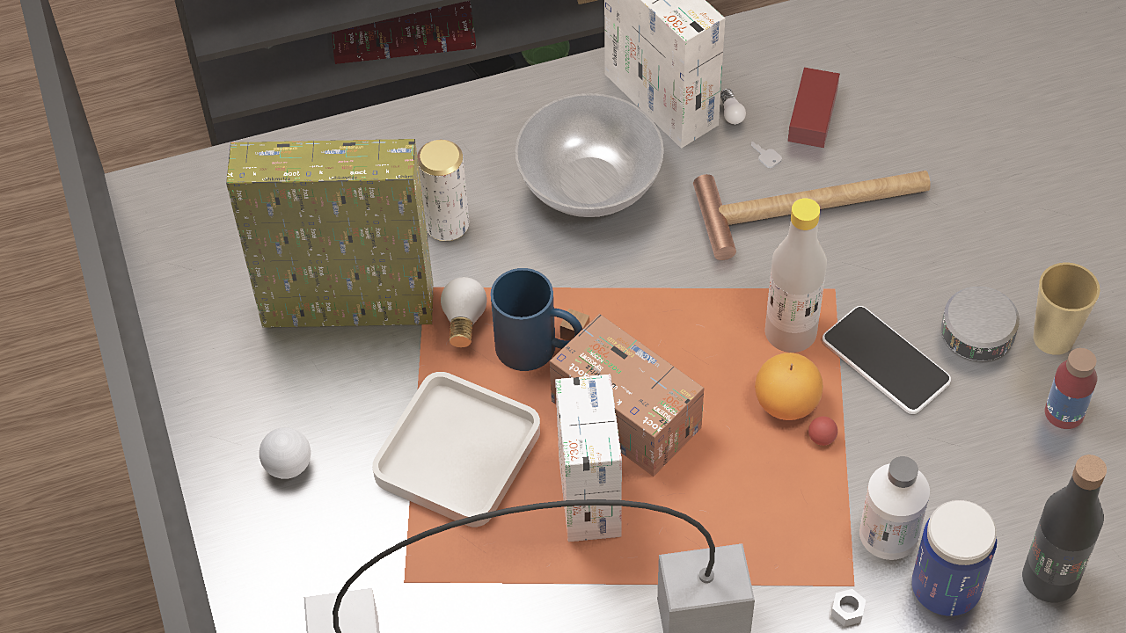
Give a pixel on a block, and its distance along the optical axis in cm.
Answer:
(814,107), 256.2 cm

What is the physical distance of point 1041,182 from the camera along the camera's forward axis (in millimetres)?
2529

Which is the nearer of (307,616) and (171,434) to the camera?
(307,616)

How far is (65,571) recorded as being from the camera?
3.153 metres

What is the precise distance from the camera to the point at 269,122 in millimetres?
3622

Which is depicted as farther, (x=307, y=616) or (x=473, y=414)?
(x=473, y=414)

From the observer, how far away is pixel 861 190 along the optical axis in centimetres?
249.7

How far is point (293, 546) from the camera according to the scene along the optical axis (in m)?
2.269

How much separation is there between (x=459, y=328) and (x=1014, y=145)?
73.0cm

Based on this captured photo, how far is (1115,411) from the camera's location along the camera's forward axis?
2343 mm

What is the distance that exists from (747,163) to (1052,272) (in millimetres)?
411

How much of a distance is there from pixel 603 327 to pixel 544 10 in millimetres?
1347

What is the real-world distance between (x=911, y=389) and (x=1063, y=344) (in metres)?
0.182

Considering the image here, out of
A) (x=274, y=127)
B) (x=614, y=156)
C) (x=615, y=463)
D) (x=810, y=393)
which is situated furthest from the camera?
(x=274, y=127)

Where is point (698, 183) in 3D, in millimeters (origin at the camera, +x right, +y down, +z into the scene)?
(163, -160, 2509)

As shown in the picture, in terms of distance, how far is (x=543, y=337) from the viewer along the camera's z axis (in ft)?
7.698

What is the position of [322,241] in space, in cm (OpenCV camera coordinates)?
(-26.4, -8.2, 229.3)

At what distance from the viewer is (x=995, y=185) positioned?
8.291 ft
